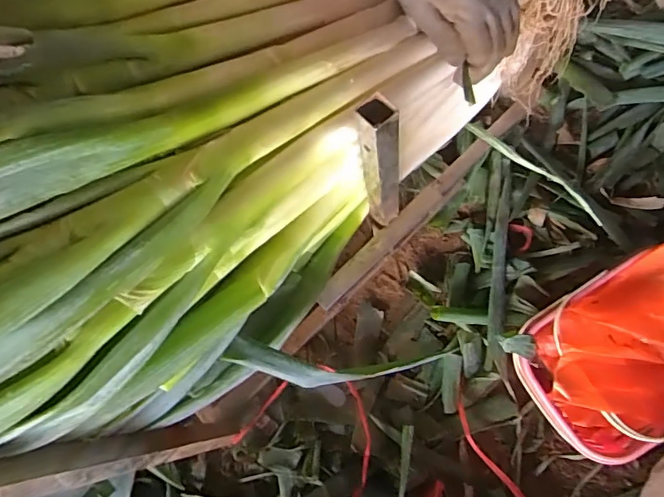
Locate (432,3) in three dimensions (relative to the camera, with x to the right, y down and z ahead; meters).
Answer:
(0.088, -0.212, 0.429)

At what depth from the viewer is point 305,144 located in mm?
401

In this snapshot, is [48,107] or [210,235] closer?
[48,107]

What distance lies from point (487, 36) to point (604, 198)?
0.455 m

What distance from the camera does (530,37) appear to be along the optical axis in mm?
512

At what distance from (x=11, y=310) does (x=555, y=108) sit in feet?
2.700

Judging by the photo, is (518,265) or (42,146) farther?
(518,265)

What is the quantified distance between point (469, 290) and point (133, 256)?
56.9cm

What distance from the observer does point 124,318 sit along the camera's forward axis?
325 mm

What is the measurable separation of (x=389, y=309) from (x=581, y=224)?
12.91 inches

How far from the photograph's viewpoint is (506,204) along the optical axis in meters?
0.767

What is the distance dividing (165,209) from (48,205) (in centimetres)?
6.3

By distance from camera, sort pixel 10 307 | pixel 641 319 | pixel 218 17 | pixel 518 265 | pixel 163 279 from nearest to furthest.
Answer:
pixel 10 307 < pixel 163 279 < pixel 218 17 < pixel 641 319 < pixel 518 265

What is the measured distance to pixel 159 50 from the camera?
1.255 feet

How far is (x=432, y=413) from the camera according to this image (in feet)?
2.321

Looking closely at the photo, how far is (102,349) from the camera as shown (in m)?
0.327

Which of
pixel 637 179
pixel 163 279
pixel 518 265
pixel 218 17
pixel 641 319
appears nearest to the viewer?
pixel 163 279

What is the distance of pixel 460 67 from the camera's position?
450 millimetres

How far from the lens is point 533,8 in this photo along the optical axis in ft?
1.575

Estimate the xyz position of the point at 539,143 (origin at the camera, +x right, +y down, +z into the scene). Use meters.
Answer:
(0.352, -0.178, 0.828)

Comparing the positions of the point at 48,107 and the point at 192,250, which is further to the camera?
the point at 192,250

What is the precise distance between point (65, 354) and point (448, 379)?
538 millimetres

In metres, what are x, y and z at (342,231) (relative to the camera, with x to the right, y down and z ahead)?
(0.013, -0.020, 0.578)
